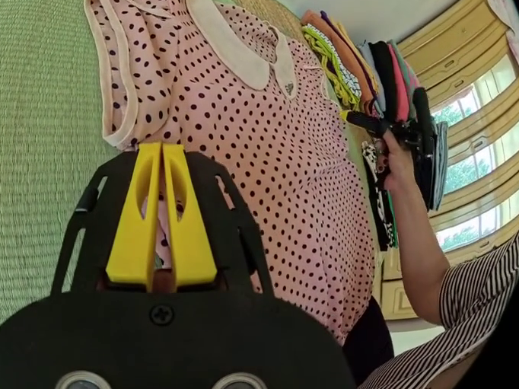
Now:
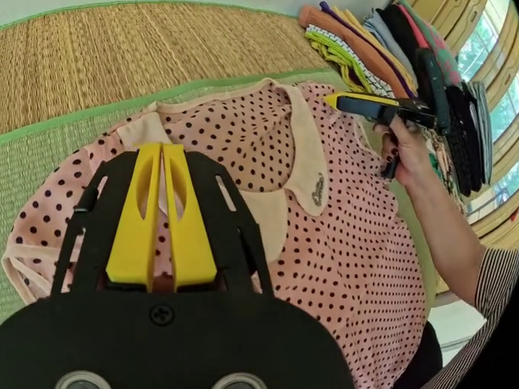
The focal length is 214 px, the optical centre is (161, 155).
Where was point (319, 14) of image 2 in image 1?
[318, 19]
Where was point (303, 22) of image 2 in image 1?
[303, 21]
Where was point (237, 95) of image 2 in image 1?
[247, 15]
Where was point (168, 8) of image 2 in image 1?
out of view
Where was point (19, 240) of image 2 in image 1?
out of view
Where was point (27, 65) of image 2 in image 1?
out of view
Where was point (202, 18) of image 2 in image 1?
out of view
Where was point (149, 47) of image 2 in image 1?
out of view
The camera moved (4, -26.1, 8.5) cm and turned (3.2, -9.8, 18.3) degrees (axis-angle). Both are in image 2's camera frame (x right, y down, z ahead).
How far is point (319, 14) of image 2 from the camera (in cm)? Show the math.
In image 1: (318, 19)
Lens distortion: too large to triangulate
Estimated depth: about 45.0 cm
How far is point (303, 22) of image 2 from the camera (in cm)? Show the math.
In image 1: (303, 21)
Lens distortion: too large to triangulate
Estimated depth: about 51.7 cm
